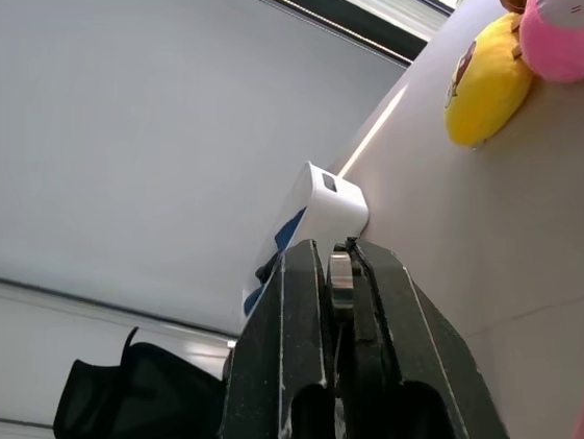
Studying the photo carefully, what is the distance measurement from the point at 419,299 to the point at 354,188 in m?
0.518

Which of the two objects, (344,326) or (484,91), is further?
(484,91)

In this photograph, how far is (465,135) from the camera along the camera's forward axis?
0.358 meters

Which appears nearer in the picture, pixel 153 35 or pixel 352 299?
pixel 352 299

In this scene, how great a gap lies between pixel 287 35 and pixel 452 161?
50.4cm

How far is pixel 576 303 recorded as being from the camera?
0.808 ft

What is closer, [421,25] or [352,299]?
[352,299]

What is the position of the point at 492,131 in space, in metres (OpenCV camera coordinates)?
(0.171, -0.074, 0.350)

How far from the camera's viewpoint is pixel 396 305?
0.223ft

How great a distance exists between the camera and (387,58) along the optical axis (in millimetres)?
780

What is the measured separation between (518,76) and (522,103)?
0.139 ft

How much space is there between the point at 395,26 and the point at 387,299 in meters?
0.780

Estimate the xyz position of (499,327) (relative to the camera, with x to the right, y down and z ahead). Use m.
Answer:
(0.148, 0.078, 0.292)

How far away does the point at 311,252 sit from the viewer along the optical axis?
0.084 metres

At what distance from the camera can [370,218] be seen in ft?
1.765

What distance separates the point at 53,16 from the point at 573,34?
2.881 ft

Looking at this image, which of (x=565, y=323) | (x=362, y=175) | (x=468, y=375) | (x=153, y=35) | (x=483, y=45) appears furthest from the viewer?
(x=153, y=35)

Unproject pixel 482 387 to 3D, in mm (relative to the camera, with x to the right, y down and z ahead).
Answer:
(28, 24, 59)

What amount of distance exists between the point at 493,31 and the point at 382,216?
240 mm

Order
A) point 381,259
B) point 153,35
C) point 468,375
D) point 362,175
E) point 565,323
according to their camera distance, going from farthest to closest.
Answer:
point 153,35 > point 362,175 > point 565,323 > point 381,259 > point 468,375

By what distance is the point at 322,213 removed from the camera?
51.8 cm

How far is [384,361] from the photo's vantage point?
6.2 cm

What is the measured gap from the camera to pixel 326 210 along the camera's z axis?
517 millimetres
